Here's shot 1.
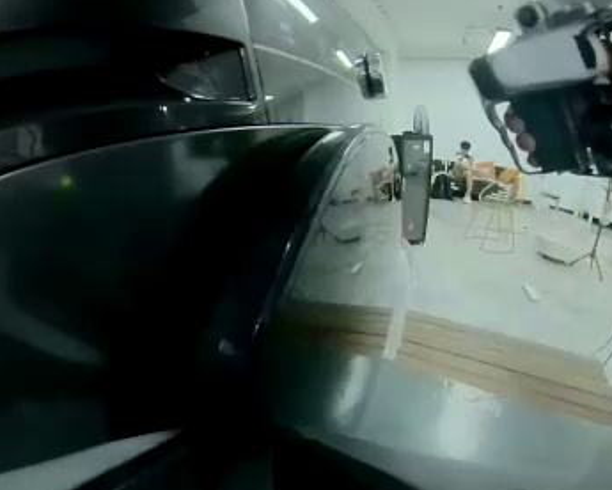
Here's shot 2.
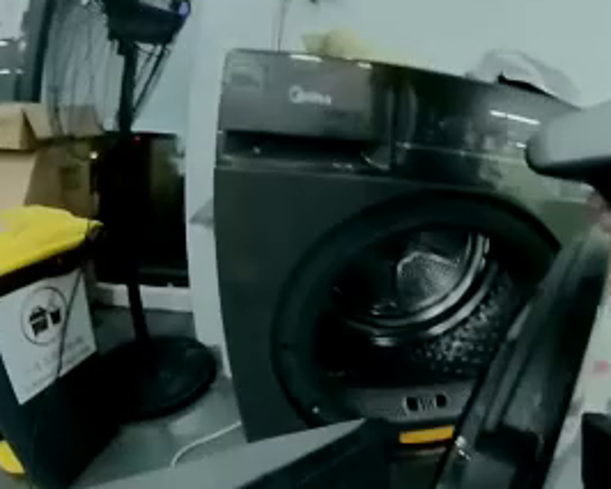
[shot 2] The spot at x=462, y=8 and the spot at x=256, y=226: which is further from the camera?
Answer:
spot at x=462, y=8
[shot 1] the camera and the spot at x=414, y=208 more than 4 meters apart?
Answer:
No
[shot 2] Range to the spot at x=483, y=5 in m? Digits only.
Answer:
0.94
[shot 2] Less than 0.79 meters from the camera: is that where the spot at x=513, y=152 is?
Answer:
Yes
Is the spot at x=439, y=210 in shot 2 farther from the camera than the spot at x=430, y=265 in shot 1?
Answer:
No
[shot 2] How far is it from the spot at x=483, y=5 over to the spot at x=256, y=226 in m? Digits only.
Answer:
1.11
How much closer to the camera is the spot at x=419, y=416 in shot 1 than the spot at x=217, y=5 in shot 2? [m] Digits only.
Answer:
0.30
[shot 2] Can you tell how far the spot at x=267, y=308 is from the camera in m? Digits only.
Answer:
0.47
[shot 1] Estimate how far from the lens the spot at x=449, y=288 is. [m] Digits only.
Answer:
1.75
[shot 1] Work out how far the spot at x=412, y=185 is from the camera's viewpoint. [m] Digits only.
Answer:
2.54
